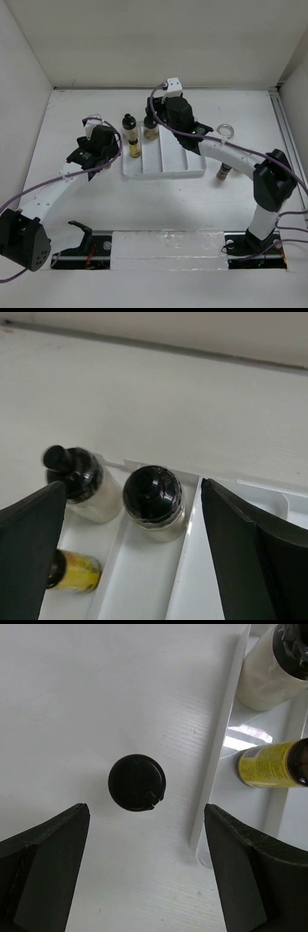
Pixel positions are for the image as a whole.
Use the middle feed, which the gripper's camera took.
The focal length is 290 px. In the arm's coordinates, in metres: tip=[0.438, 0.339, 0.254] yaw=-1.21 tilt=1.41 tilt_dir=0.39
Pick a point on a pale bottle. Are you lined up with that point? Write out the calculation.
Pale bottle: at (84, 485)
Spot straight below the gripper: (170, 559)
Error right in the picture ≈ -0.074 m
Error up in the picture ≈ 0.056 m
Picture right, in the arm's axes = (cos(yaw), sin(yaw)) = (cos(-1.21), sin(-1.21)) = (0.353, -0.936)
Picture up, in the arm's axes = (-sin(yaw), cos(yaw)) = (0.936, 0.353)
Move = error right * picture right + error up * picture up = -0.074 * (0.353, -0.936) + 0.056 * (0.936, 0.353) = (0.026, 0.089) m
Goal = tip + move = (0.438, 0.339) + (0.026, 0.089) = (0.464, 0.428) m
Distance to move = sqrt(0.026^2 + 0.089^2) = 0.093 m
Lined up (within 0.02 m)? 0.093 >= 0.02, so no
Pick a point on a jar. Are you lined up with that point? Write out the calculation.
Jar: at (154, 498)
Spot straight below the gripper: (170, 559)
Error right in the picture ≈ -0.003 m
Error up in the picture ≈ 0.033 m
Picture right, in the arm's axes = (cos(yaw), sin(yaw)) = (cos(-1.21), sin(-1.21)) = (0.353, -0.936)
Picture up, in the arm's axes = (-sin(yaw), cos(yaw)) = (0.936, 0.353)
Move = error right * picture right + error up * picture up = -0.003 * (0.353, -0.936) + 0.033 * (0.936, 0.353) = (0.030, 0.014) m
Goal = tip + move = (0.438, 0.339) + (0.030, 0.014) = (0.468, 0.353) m
Distance to move = sqrt(0.030^2 + 0.014^2) = 0.033 m
Lined up (within 0.02 m)? 0.033 >= 0.02, so no
